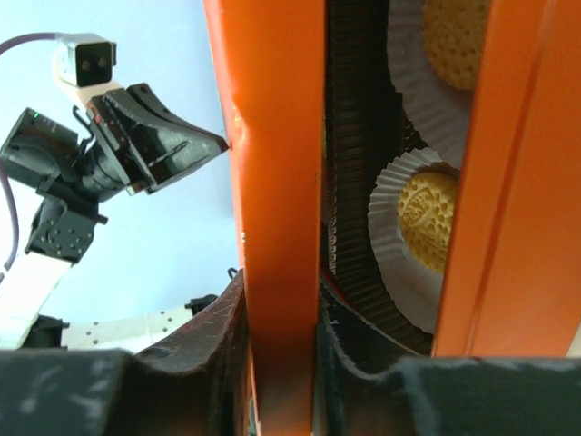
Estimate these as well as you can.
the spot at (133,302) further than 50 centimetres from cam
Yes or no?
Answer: yes
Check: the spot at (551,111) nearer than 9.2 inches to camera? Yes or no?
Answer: yes
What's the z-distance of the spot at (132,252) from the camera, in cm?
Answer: 91.6 centimetres
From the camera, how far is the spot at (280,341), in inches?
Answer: 4.0 inches
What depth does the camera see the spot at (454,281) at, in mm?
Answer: 140 millimetres
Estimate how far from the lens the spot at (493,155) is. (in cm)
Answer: 11.9 centimetres
